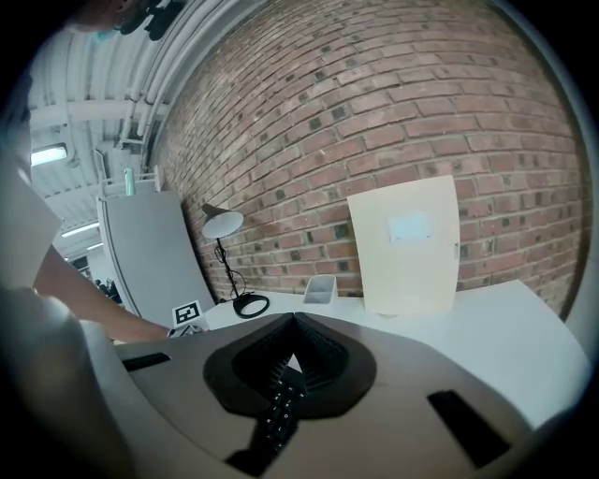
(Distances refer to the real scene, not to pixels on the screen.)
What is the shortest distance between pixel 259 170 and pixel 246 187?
100 millimetres

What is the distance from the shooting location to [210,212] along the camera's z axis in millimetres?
431

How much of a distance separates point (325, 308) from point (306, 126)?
554mm

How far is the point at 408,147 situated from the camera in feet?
0.889

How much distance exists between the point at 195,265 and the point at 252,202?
0.674 m

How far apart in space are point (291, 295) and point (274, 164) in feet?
1.709

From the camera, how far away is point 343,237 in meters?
0.429

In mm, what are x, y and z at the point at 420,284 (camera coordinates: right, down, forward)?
(292, 98, 262)

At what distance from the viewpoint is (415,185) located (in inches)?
8.91

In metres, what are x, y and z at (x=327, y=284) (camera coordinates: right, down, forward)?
(0.106, 0.144, 0.470)

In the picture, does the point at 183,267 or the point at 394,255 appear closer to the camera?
the point at 394,255

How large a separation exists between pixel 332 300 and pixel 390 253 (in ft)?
0.656

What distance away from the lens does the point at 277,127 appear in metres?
0.423

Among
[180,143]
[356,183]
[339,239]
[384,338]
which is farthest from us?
[180,143]

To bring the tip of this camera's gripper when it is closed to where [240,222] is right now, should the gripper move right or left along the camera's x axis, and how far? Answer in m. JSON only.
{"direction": "left", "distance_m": 0.188}

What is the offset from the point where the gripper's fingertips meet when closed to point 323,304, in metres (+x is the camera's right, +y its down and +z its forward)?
(0.081, 0.114, 0.257)

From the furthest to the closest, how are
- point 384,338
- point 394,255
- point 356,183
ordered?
point 356,183
point 394,255
point 384,338

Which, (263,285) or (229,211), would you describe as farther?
(263,285)

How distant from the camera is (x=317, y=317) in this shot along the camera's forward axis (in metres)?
0.099

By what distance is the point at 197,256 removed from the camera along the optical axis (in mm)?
1007

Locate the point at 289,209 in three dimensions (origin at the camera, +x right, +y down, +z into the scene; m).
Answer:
(-0.023, -0.121, 0.494)

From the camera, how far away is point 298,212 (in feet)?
1.582

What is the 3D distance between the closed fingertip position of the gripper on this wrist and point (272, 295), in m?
0.552

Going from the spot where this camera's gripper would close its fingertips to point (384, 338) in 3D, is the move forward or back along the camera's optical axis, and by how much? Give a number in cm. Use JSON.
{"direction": "back", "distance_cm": 4.2}

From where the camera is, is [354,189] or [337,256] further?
[337,256]

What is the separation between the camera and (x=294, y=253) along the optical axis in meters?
0.535

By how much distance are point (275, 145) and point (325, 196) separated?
0.265 metres
